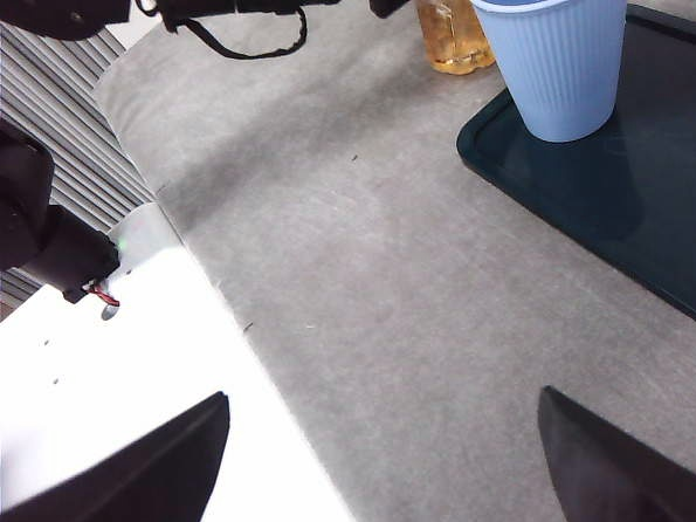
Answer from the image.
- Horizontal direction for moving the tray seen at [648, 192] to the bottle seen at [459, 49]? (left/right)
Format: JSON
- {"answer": "left"}
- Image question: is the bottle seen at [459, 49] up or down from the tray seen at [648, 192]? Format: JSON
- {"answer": "up"}
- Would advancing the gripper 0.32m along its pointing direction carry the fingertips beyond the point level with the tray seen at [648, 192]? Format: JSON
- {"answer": true}
